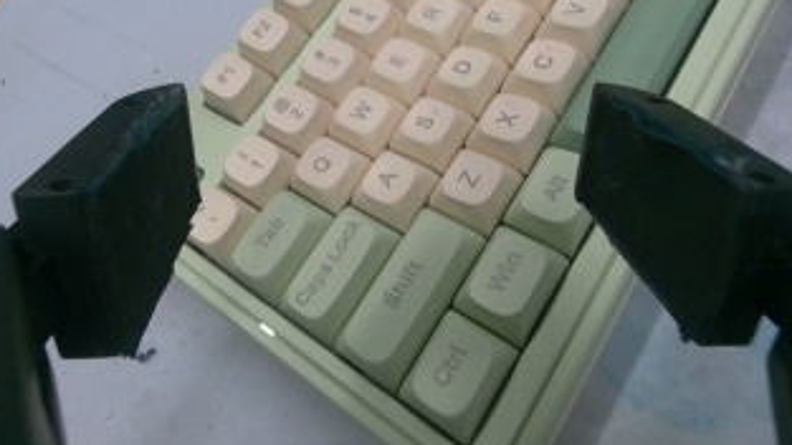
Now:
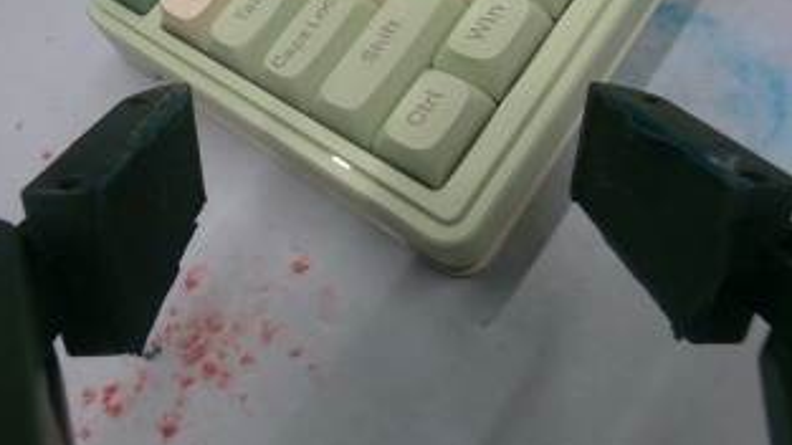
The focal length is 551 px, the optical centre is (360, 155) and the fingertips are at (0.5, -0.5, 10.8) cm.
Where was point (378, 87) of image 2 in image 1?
[402, 339]
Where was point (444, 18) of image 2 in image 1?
[463, 258]
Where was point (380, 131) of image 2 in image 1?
[406, 383]
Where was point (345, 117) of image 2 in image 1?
[369, 366]
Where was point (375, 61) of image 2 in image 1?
[398, 307]
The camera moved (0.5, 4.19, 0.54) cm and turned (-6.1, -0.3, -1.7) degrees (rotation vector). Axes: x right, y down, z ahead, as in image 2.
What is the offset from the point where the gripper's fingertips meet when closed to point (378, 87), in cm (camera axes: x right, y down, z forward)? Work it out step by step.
Match in image 1: (402, 339)
Lens distortion: small
Corrected for the turn = (402, 339) rotated by (6.1, 0.3, 1.7) degrees = (399, 277)
Shift in y = 277 - 87 = 190 px
Pixels from centre = 277 - 155 = 122 px
Depth = (focal length * move down - pixels from centre * move ahead) / shift = (551 * 4.19 - 122 * 0.54) / 190 = (2308.69 - 65.88) / 190 = 2242.81 / 190 = 11.8 cm
Right of the camera = (x - centre x) * depth / focal length = (378 - 360) * 11.8 / 551 = 0.4 cm
Down from the camera = (y - centre y) * depth / focal length = (87 - 155) * 11.8 / 551 = -1.5 cm
From the fingertips = (right, down, depth) - fingertips = (0.4, -1.5, 11.8) - (0.5, -0.5, 10.8) = (-0.1, -1.0, 1.0) cm
Would closing now pinch that exact spot? maybe
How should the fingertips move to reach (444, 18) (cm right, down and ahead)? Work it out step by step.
Match in image 1: (463, 258)
Lens distortion: small
Corrected for the turn = (463, 258) rotated by (6.1, 0.3, 1.7) degrees = (462, 201)
Shift in y = 201 - 18 = 183 px
Pixels from centre = 201 - 155 = 46 px
Depth = (focal length * move down - pixels from centre * move ahead) / shift = (551 * 4.19 - 46 * 0.54) / 183 = (2308.69 - 24.84) / 183 = 2283.85 / 183 = 12.5 cm
Right of the camera = (x - centre x) * depth / focal length = (444 - 360) * 12.5 / 551 = 1.9 cm
Down from the camera = (y - centre y) * depth / focal length = (18 - 155) * 12.5 / 551 = -3.1 cm
From the fingertips = (right, down, depth) - fingertips = (1.9, -3.1, 12.5) - (0.5, -0.5, 10.8) = (1.4, -2.6, 1.7) cm
Would closing now pinch that exact spot? no
